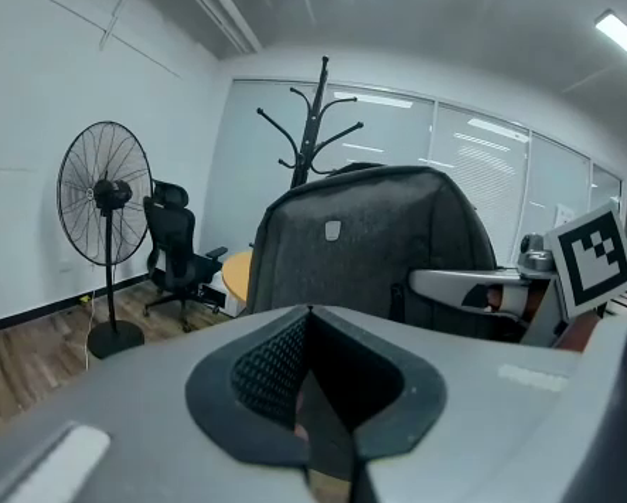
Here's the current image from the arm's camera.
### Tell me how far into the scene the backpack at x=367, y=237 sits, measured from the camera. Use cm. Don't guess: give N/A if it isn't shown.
23 cm

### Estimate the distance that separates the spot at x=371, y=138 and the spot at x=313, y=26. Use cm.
134 cm

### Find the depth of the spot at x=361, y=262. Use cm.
23 cm

